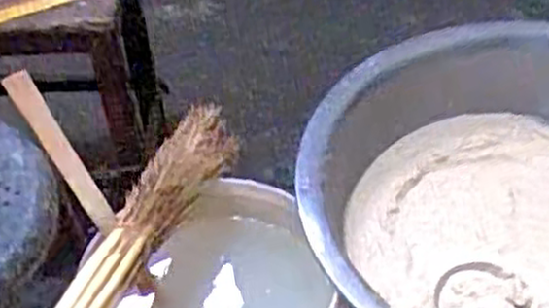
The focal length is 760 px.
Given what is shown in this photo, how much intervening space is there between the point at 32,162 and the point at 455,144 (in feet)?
1.654

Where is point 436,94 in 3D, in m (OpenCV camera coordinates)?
(0.208, -0.076, 0.971)

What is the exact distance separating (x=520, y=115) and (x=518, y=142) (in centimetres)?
4.6

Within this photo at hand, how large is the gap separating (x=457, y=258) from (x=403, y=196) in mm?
105

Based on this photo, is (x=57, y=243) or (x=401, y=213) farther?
(x=401, y=213)

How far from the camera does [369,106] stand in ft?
3.097

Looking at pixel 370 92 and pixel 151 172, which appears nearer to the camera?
pixel 151 172

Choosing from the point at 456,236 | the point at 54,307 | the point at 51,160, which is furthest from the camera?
the point at 456,236

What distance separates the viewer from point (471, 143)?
3.158ft

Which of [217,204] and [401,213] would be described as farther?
[401,213]

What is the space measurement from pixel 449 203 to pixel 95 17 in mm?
493

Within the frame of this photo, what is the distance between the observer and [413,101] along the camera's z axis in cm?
96.6

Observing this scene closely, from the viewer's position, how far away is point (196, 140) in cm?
81.8

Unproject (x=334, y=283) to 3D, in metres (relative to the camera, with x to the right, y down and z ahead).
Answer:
(0.057, 0.123, 0.715)

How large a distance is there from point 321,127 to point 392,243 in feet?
0.500

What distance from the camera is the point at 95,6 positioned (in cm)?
99.3

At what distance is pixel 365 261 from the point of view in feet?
2.701

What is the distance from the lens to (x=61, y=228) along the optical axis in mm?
707

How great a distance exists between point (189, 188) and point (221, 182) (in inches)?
1.45

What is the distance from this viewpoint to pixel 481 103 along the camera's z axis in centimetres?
98.4

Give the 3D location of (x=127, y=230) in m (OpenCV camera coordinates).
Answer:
(-0.135, 0.072, 0.723)

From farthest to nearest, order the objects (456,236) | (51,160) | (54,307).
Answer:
(456,236) > (51,160) > (54,307)

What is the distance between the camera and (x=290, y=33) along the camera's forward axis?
72.23 inches
